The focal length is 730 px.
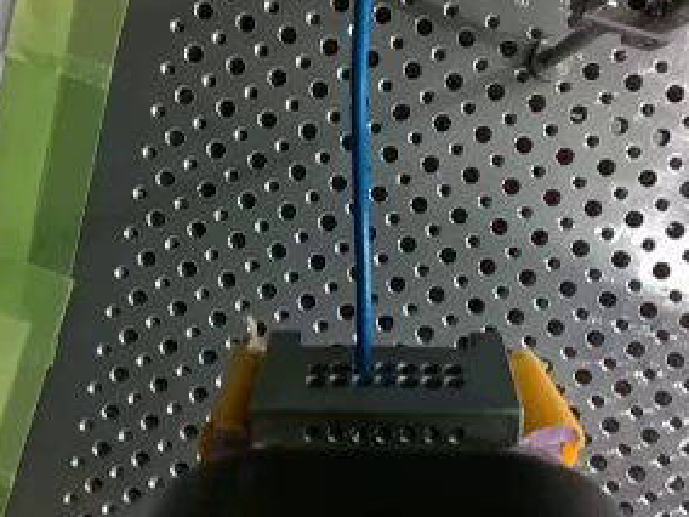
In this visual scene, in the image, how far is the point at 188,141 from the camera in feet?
1.15

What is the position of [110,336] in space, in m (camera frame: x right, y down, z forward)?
(-0.115, 0.038, 0.366)

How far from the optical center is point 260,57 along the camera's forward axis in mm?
345

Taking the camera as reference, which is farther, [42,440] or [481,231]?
[42,440]

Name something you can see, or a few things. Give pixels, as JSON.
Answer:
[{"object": "blue cable", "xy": [362, 197]}, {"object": "black connector", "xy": [382, 382]}]

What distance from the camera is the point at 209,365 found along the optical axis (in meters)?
0.36

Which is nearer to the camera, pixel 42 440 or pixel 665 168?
pixel 665 168

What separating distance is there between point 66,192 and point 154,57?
77 mm

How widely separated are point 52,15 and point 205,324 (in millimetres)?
160

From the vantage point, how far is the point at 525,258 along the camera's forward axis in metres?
0.35

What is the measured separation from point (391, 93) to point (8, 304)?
0.700 feet

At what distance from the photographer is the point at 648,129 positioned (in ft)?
1.11

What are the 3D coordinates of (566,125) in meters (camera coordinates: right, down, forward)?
(0.104, -0.063, 0.339)

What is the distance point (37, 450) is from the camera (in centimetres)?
37.6

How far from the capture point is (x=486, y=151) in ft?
1.12

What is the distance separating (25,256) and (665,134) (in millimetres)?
312

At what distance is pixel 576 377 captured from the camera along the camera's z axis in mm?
360
